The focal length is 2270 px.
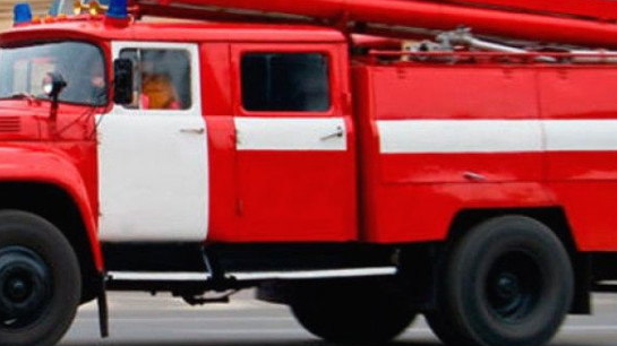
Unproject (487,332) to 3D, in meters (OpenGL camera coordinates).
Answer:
(1.21, -1.09, -15.46)

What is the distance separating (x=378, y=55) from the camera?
15486 mm

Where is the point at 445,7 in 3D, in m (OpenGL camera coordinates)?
(0.97, 1.17, -16.10)

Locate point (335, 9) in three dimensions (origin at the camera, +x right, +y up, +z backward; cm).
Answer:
(19, 112, -1552)

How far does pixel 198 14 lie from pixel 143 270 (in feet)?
6.10

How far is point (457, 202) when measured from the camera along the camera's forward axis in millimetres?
15479

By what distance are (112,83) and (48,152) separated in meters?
0.72

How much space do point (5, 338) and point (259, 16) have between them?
3.05 meters

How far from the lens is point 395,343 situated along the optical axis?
17.0 meters

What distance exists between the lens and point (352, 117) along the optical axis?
1527 cm

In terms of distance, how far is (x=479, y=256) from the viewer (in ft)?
50.8

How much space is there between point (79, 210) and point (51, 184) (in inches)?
10.6

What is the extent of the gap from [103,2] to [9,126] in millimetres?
1431

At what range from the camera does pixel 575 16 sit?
16.8 m

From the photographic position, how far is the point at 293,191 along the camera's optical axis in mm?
14971

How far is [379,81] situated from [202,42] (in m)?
1.27

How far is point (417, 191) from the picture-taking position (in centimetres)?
1534

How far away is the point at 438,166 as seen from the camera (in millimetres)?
15424
